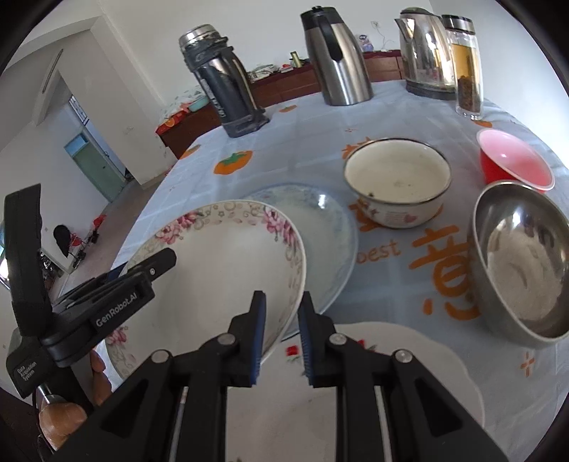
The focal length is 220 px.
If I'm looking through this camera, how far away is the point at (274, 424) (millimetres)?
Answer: 116
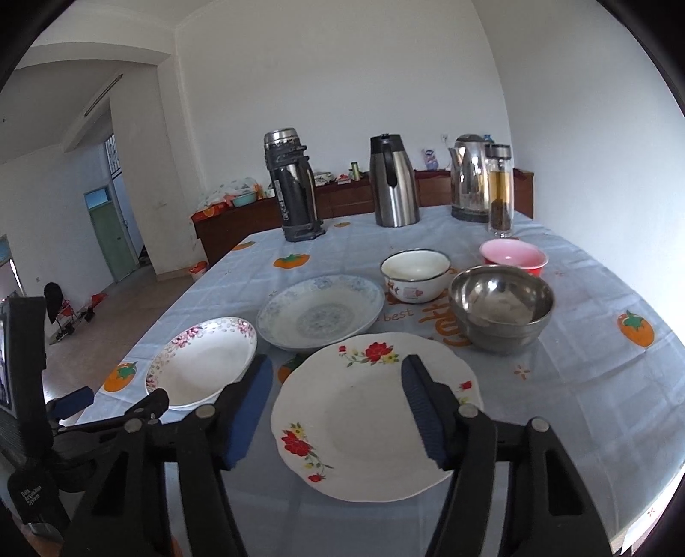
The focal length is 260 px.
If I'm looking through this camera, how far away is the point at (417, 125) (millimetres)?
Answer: 2182
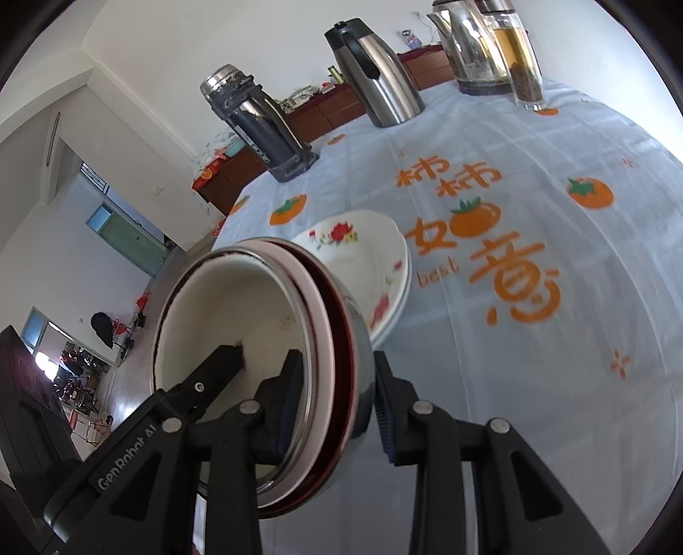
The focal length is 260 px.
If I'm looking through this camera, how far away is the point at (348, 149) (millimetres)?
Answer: 507
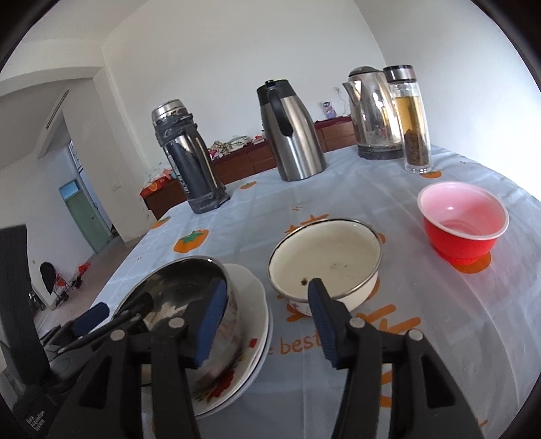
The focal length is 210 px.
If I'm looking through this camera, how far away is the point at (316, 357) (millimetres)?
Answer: 141
